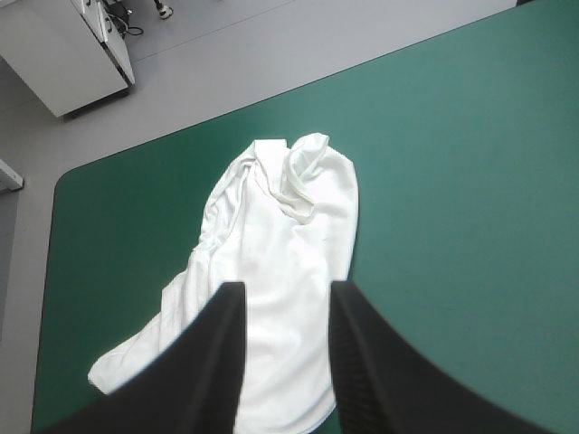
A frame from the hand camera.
am i right that the point at (56, 67) is further from camera than the point at (186, 320)
(yes/no)

Yes

nearer the camera? the point at (390, 44) or the point at (67, 348)

The point at (67, 348) is nearer the lens.

Farther one, the point at (374, 406) or the point at (546, 397)?

The point at (546, 397) sits farther back.

Tell me the distance from the camera to the point at (99, 47). Measure in m.

Estimated at 2.020m.

How far apart are the point at (546, 397) and the point at (67, 348) in real space, point to point? Measure in m.

I'd say 0.517m.

